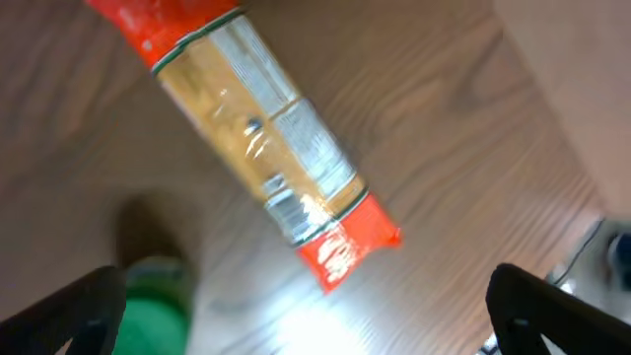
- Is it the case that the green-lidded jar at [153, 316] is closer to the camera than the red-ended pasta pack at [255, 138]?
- yes
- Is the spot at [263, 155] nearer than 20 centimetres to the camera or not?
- no
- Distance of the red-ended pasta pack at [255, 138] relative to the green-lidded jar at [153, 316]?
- 14.1 centimetres
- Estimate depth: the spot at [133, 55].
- 25.5 centimetres
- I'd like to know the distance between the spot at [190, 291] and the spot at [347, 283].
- 15.0 centimetres
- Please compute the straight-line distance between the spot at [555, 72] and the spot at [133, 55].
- 42.2 centimetres
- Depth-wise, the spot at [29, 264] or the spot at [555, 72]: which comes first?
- the spot at [29, 264]
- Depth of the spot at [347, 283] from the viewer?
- 32.3 centimetres
